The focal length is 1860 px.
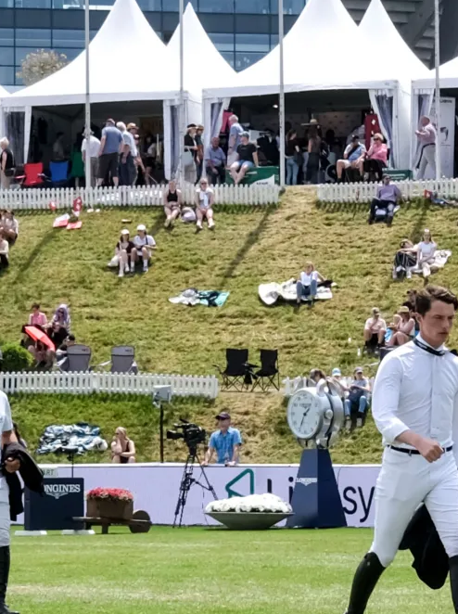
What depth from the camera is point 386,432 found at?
931 cm

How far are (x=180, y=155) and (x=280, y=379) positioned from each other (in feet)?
48.9

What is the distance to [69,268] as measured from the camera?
4255cm

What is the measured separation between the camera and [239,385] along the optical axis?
1414 inches

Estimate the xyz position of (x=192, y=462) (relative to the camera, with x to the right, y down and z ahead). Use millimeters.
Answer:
(-548, 2320, 27836)

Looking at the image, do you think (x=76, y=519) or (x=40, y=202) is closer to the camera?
(x=76, y=519)

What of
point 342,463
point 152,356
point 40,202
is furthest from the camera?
point 40,202

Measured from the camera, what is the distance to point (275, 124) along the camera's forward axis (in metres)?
53.0

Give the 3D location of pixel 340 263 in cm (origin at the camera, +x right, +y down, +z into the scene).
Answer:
(249, -96, 4149)

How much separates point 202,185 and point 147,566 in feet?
96.0

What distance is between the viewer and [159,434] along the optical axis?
3328cm

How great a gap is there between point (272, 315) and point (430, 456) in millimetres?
30304

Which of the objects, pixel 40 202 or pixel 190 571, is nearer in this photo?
pixel 190 571

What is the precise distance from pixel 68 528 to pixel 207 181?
2217 centimetres

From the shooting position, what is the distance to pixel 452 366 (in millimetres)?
9554

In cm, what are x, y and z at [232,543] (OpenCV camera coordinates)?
(4, 263, 2076)

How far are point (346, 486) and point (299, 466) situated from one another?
100 centimetres

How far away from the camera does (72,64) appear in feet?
176

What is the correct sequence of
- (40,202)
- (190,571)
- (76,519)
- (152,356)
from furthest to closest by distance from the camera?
(40,202)
(152,356)
(76,519)
(190,571)

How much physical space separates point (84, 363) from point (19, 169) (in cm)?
1446

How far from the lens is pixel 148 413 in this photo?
3492 centimetres

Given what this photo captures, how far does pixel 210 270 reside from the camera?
138 feet
